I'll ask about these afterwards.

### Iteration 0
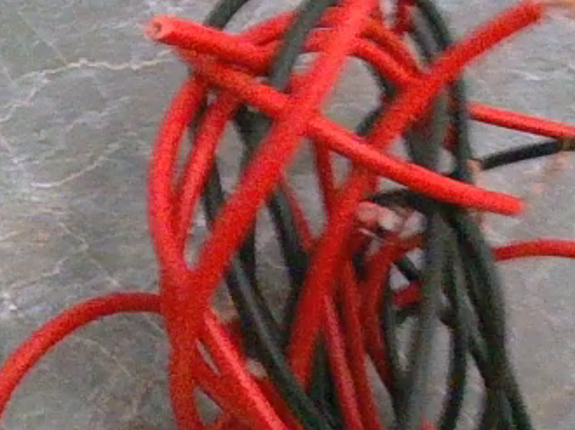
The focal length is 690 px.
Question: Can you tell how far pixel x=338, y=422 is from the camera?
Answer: About 0.117m.

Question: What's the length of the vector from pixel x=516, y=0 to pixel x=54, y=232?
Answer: About 0.145m.

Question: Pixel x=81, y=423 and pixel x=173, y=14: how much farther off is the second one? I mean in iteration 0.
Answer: About 0.027m.


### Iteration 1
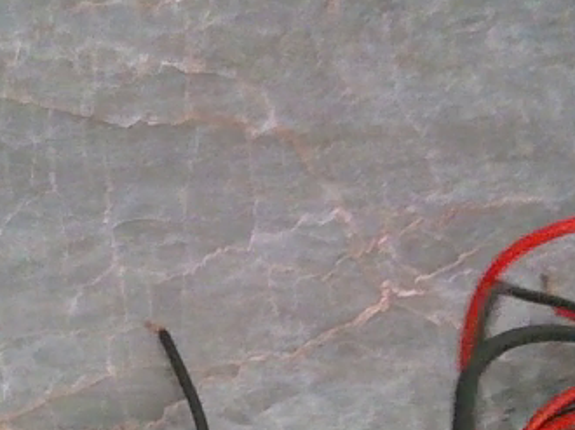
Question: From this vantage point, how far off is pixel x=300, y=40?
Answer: About 0.240m.

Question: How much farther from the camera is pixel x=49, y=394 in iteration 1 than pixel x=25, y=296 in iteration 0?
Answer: 0.068m.

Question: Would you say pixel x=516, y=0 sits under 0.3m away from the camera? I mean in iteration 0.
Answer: Yes.

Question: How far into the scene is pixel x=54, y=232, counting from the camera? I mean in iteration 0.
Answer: About 0.125m.

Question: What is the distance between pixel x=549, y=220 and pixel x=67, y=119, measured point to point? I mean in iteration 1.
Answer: About 0.165m.

